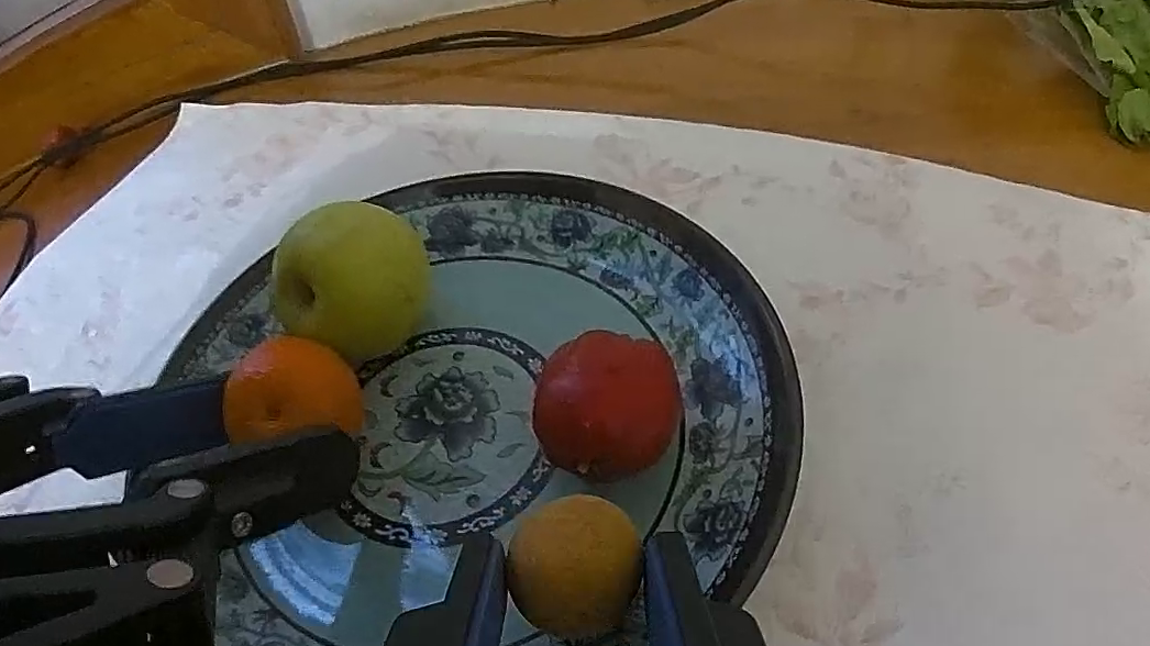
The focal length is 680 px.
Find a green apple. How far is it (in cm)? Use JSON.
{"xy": [354, 269], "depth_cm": 16.1}
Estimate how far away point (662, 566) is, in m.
0.107
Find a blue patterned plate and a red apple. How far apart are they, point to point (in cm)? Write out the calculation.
Blue patterned plate: at (537, 258), depth ≈ 20.4 cm
Red apple: at (605, 392), depth ≈ 14.1 cm
Offset across the image ≈ 4.4 cm
Depth offset = 20.4 − 14.1 = 6.3 cm
Straight-line distance = √(offset across the image² + depth offset²) = √(4.4² + 6.3²) = 7.7 cm
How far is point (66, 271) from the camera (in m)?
0.255
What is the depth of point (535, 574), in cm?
11.6
